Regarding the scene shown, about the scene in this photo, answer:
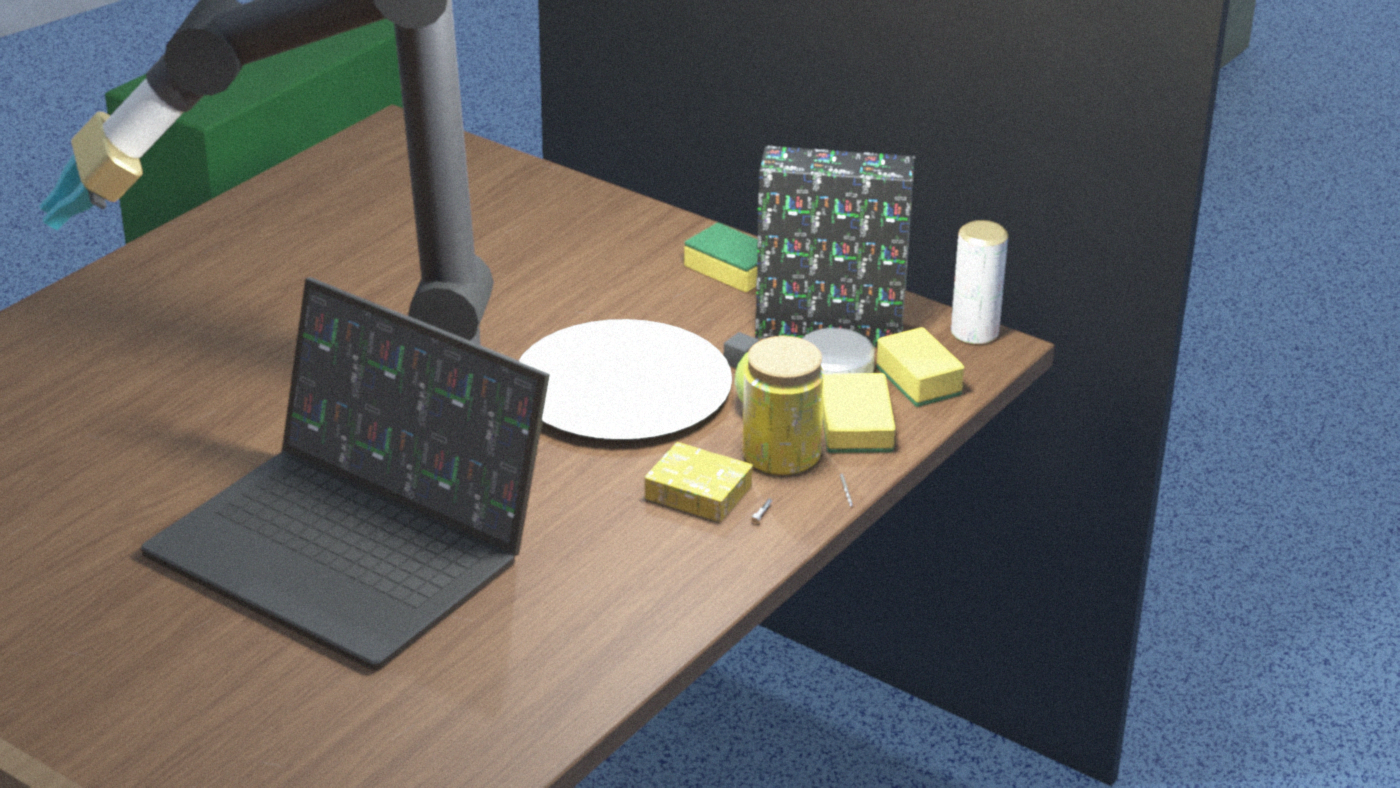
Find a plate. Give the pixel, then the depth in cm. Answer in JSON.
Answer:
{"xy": [629, 378], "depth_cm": 259.7}

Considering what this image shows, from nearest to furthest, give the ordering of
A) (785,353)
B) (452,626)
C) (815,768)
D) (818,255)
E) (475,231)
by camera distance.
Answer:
(452,626), (785,353), (818,255), (475,231), (815,768)

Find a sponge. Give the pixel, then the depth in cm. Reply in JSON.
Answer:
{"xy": [920, 367], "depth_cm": 255.8}

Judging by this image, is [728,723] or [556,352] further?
[728,723]

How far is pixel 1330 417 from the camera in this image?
4181mm

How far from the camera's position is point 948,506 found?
10.915 feet

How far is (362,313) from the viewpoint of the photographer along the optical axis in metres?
2.368

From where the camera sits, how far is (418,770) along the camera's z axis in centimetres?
207.4

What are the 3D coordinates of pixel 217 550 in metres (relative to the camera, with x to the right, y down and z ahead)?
(-0.470, 0.152, 2.316)

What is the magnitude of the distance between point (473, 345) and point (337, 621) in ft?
0.970

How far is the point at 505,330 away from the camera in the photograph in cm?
268.5

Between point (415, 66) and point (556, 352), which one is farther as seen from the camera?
point (556, 352)

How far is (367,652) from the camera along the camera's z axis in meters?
2.189

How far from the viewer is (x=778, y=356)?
95.01 inches

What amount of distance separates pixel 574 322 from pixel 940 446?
46.1cm

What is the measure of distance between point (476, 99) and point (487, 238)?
93.95 inches

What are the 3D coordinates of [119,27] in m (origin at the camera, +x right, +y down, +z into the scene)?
(-1.338, -0.845, 5.481)

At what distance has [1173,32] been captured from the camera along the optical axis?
9.110 ft

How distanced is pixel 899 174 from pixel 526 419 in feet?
1.764
